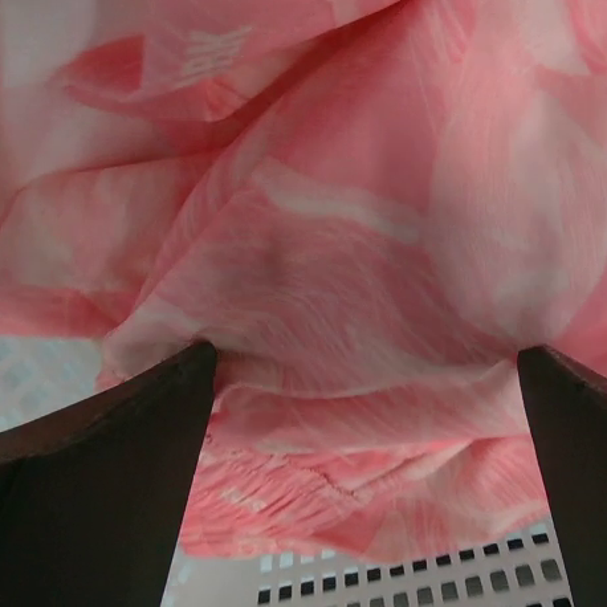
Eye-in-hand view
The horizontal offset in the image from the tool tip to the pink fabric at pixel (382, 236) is 0.4 centimetres to the right.
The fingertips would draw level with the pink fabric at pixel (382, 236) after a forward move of 0.7 centimetres.
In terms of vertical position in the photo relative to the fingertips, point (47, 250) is further up.
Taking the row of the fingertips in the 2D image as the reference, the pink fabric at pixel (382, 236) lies above it.
